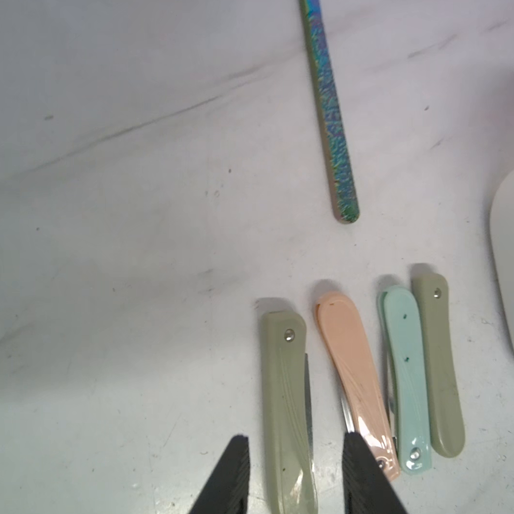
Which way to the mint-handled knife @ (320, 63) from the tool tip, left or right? right
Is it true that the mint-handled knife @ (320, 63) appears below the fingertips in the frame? no
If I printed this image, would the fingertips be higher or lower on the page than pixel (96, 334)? lower
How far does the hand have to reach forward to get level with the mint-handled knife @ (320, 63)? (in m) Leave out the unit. 0.133
